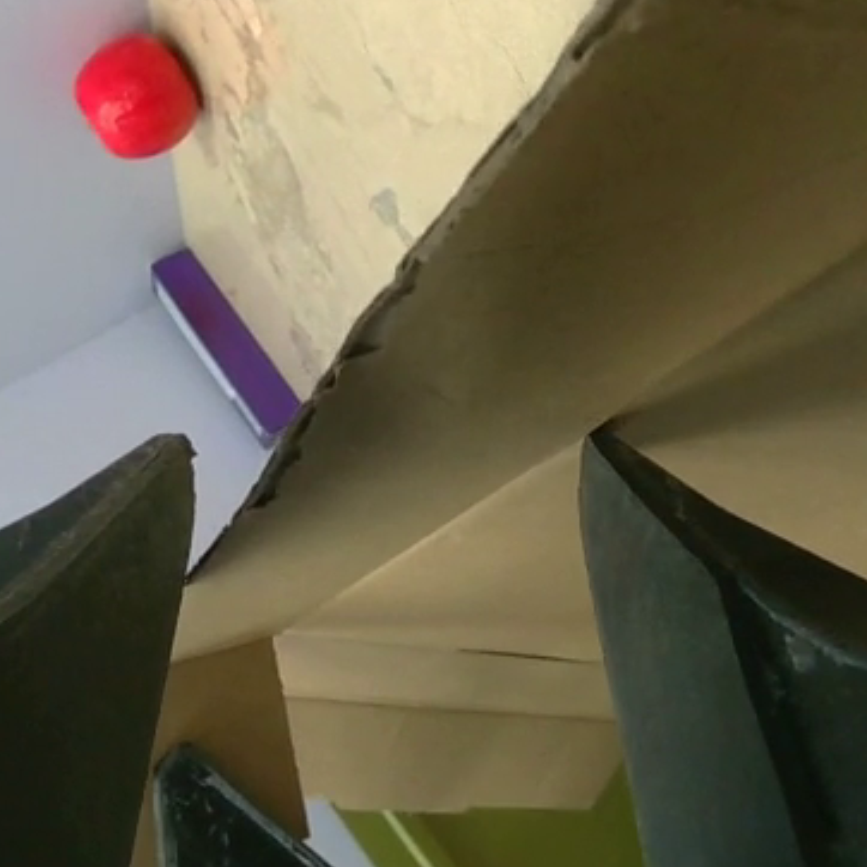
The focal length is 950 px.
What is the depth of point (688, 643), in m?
0.092
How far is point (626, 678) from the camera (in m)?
0.117
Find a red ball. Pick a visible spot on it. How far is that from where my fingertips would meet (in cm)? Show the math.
Where the fingertips would meet: pixel (383, 458), depth ≈ 14.9 cm
Red ball: pixel (137, 96), depth ≈ 58.6 cm
Forward = object depth - fingertip depth = 58.6 - 14.9 = 43.7 cm
Right of the fingertips ≈ -15.7 cm
Down from the fingertips ≈ -17.3 cm
Straight-line distance = √(forward² + right² + down²) = √(43.7² + (-15.7)² + (-17.3)²) = 49.6 cm
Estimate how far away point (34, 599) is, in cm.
8.3
